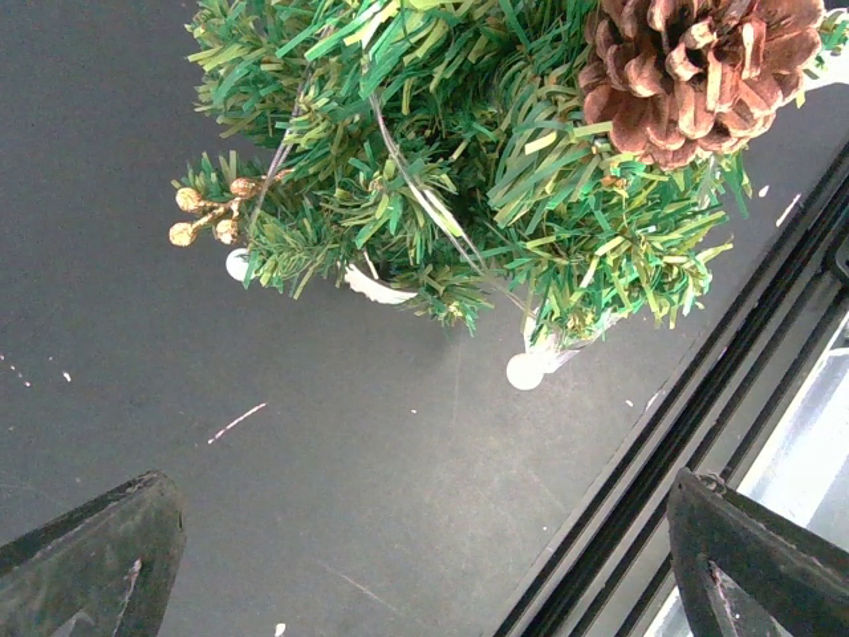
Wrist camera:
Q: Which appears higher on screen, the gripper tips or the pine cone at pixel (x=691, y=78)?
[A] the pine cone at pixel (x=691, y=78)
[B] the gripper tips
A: A
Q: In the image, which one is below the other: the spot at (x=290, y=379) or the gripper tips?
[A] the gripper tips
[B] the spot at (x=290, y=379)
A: A
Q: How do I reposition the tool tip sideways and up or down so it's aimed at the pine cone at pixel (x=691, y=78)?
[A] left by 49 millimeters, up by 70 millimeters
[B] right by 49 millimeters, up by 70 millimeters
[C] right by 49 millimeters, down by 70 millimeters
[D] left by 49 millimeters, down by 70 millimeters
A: B
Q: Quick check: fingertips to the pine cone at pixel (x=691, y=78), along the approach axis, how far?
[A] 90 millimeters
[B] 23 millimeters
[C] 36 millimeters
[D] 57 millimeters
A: C
